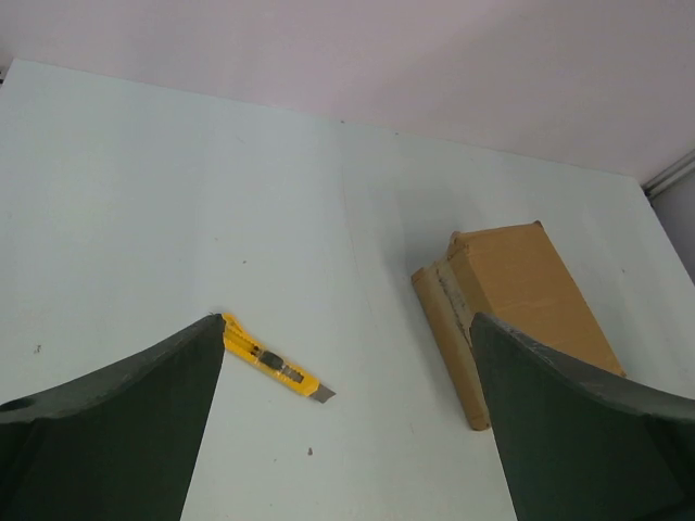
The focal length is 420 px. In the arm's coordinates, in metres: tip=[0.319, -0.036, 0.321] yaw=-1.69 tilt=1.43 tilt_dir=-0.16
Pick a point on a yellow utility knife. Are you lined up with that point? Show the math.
Yellow utility knife: pixel (240, 342)
Going straight down, the gripper lands at: (245, 467)
Gap right in the picture ~ -0.022 m
Gap up in the picture ~ 0.116 m
Picture right, in the arm's axes = (cos(yaw), sin(yaw)) = (cos(-1.69), sin(-1.69)) = (-0.119, -0.993)
Picture up, in the arm's axes = (-sin(yaw), cos(yaw)) = (0.993, -0.119)
Move = gap right * picture right + gap up * picture up = -0.022 * (-0.119, -0.993) + 0.116 * (0.993, -0.119) = (0.118, 0.008) m
Target = tip + move = (0.319, -0.036) + (0.118, 0.008) = (0.437, -0.028) m
Distance to move = sqrt(0.118**2 + 0.008**2) = 0.118 m
Lined up (within 0.02 m)? 0.118 >= 0.02, so no
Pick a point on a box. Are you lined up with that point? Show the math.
Box: pixel (507, 271)
Going straight down, the gripper lands at: (245, 467)
Gap right in the picture ~ 0.242 m
Gap up in the picture ~ 0.188 m
Picture right, in the arm's axes = (cos(yaw), sin(yaw)) = (cos(-1.69), sin(-1.69)) = (-0.119, -0.993)
Picture up, in the arm's axes = (-sin(yaw), cos(yaw)) = (0.993, -0.119)
Move = gap right * picture right + gap up * picture up = 0.242 * (-0.119, -0.993) + 0.188 * (0.993, -0.119) = (0.158, -0.263) m
Target = tip + move = (0.319, -0.036) + (0.158, -0.263) = (0.477, -0.299) m
Distance to move = sqrt(0.158**2 + (-0.263)**2) = 0.307 m
Lined up (within 0.02 m)? 0.307 >= 0.02, so no
